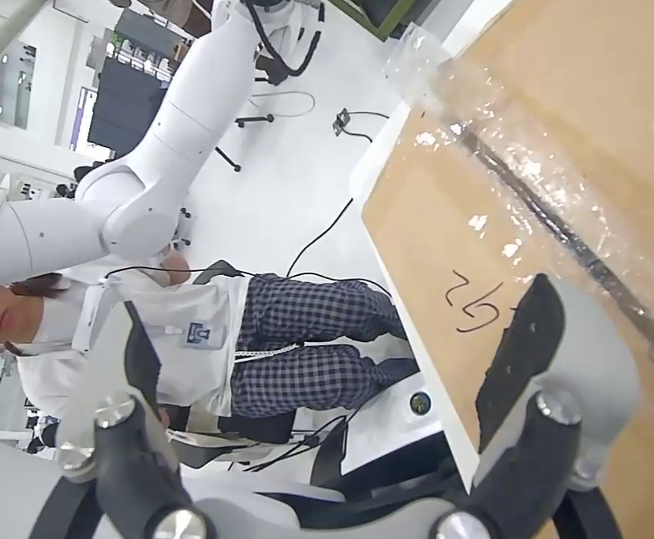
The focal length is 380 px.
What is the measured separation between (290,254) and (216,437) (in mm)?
1075

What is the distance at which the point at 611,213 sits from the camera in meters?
0.177

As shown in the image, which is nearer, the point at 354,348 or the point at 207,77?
the point at 207,77

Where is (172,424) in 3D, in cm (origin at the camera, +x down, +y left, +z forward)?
(48.6, 49.6, 116.4)

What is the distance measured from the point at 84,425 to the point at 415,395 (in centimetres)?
74.2

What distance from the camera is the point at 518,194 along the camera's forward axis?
22.3 centimetres

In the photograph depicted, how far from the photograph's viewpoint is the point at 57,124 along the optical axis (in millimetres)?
5116

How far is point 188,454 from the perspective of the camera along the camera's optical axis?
3.178 feet

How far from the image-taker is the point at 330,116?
1.978m

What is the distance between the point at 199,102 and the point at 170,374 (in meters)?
0.672

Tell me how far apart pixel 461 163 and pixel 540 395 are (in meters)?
0.230

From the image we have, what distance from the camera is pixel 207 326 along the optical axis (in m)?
0.935

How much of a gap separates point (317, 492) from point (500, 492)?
2.373 ft

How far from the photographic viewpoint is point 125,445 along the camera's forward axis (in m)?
0.071

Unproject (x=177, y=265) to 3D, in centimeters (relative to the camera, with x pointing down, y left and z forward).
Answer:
(-1.0, 40.1, 98.9)

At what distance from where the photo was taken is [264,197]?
2.448 metres

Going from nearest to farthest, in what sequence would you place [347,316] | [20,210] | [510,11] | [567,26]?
[567,26], [510,11], [20,210], [347,316]

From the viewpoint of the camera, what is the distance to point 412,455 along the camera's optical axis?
766 millimetres

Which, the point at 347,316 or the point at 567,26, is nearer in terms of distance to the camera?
the point at 567,26

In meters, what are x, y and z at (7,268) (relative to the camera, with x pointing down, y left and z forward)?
(-0.002, 0.348, 0.398)

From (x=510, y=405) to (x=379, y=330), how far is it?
2.942 feet

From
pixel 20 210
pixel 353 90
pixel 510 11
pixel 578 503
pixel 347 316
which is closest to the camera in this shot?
pixel 578 503

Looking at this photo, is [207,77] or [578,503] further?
[207,77]
